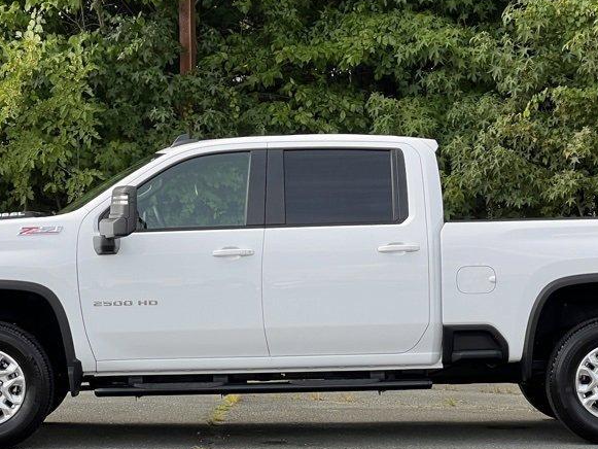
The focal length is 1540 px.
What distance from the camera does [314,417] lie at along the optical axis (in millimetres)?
12398

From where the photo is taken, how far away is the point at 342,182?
10493mm

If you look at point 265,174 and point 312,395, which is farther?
point 312,395

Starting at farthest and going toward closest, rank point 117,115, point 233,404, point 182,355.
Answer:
1. point 117,115
2. point 233,404
3. point 182,355

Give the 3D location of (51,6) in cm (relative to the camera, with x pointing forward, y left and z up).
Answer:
(1765, 282, 249)

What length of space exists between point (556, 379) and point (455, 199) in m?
7.88

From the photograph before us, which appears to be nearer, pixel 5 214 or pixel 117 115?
pixel 5 214

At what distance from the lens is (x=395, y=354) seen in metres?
10.3

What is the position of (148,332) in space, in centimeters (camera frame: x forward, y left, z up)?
(1021, 100, -71)

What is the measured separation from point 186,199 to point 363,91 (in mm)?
9326

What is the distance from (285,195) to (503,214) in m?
8.65

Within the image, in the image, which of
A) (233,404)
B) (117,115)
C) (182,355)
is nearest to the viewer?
(182,355)

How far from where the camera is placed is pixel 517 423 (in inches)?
467

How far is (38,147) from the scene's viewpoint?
1685 cm

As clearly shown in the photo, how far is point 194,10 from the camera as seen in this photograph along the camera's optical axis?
1921 cm

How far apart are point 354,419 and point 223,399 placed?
190 centimetres

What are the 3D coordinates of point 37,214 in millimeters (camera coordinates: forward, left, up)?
(10479, 1776, 66)

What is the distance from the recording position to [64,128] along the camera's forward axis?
17004mm

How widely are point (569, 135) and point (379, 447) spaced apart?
320 inches

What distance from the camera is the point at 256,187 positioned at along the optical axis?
10.4m

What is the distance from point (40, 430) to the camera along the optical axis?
11503 millimetres

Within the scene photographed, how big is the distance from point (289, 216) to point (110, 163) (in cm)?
782

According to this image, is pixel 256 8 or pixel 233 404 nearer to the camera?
pixel 233 404
